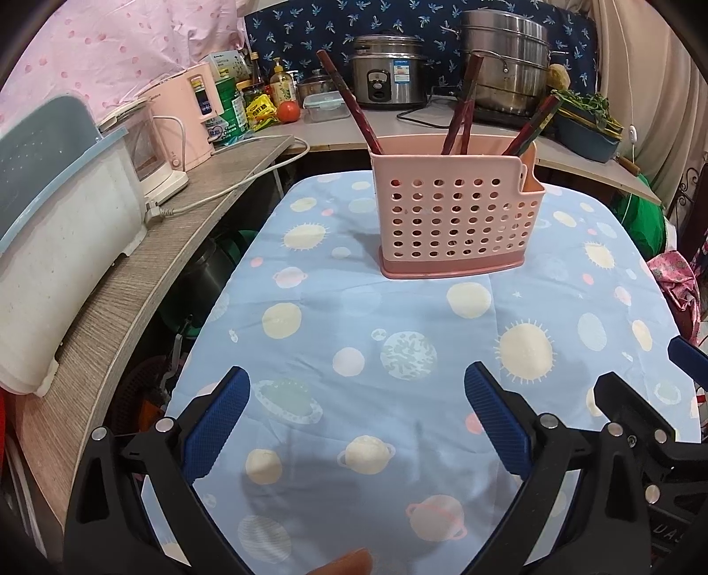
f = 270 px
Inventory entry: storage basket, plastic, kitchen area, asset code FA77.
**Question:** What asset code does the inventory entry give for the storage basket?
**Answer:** The asset code given is FA77.

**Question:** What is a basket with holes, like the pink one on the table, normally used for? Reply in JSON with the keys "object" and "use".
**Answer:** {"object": "pink basket", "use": "holding and organizing small items"}

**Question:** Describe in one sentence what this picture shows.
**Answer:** Black gripper jaws with blue pads reach over a table covered in a light blue planet-patterned cloth, where a pink basket holds dark red sticks, with cookware and other kitchen items on the counters behind.

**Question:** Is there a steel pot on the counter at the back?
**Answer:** Yes, there is.

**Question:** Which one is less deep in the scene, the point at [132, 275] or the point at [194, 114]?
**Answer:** the point at [132, 275]

